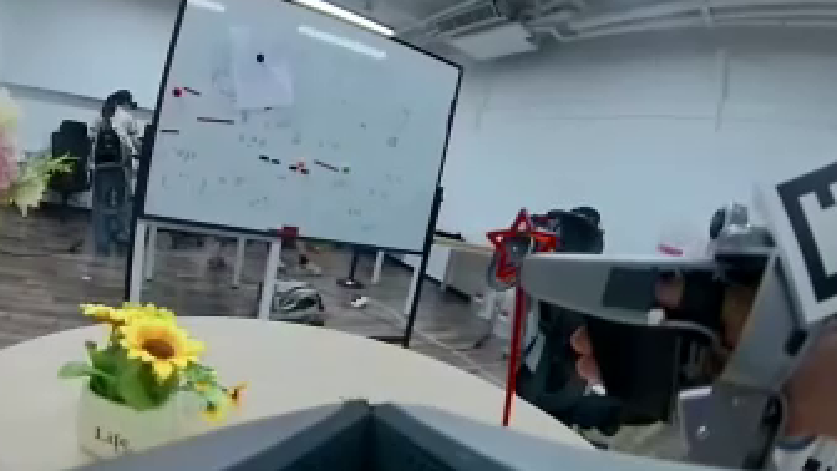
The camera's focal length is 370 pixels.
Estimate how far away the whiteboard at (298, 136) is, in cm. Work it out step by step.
True span ≈ 84.3 cm
Opposite edges: (276, 229), (329, 16)
Apparent span = √((329 − 276)² + (229 − 16)²) = 219 px
Depth = focal length × true span ÷ apparent span = 370 × 84.3 ÷ 219 = 142.4 cm
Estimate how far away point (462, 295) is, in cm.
411.4
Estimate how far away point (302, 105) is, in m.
1.35
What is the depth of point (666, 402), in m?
0.15
